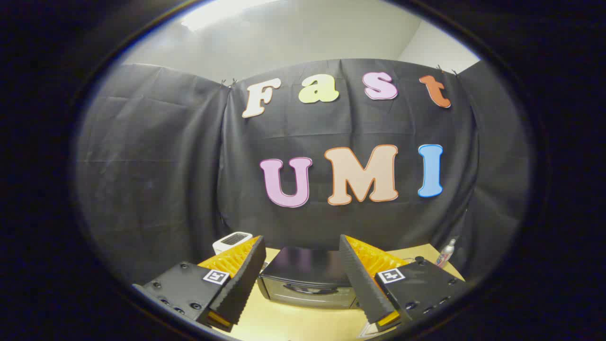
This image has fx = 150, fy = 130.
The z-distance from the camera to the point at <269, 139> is 838 mm.
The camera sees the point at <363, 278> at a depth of 70 mm.
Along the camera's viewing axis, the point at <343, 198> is 740 mm out.
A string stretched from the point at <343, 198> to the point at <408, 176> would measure 359 mm.
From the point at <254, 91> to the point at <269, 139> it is 459 mm.
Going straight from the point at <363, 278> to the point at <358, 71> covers 1038 mm.
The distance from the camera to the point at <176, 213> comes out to 618 mm.
